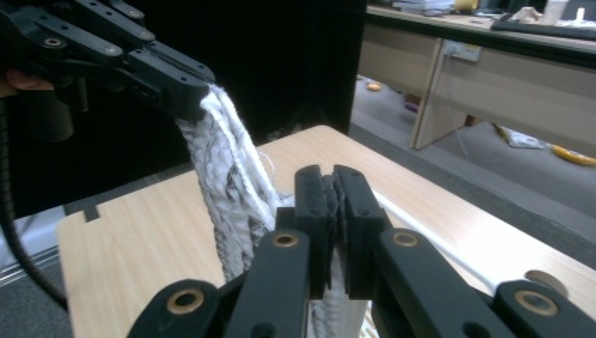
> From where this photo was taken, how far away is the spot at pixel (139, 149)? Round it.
Roughly 1.16 m from the viewpoint.
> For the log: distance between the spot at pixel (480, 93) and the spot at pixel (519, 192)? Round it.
Approximately 0.55 m.
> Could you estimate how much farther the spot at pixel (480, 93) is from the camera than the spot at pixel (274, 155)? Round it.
0.81 m farther.
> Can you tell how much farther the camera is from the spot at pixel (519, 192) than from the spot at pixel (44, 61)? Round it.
My estimate is 1.40 m.
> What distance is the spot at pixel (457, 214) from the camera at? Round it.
Approximately 0.52 m.
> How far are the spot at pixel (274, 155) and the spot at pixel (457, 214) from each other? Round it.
Roughly 0.37 m.
